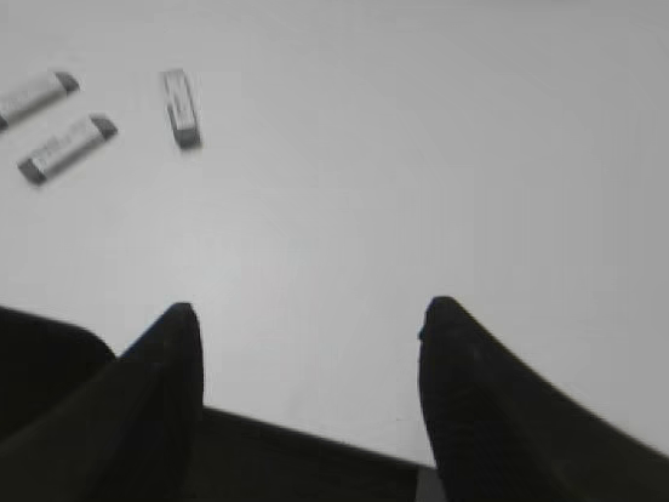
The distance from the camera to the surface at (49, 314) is 32.5 centimeters.
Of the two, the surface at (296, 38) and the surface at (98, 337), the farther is the surface at (296, 38).
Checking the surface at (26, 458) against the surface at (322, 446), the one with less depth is the surface at (26, 458).
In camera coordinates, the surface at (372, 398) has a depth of 31.0 centimeters.
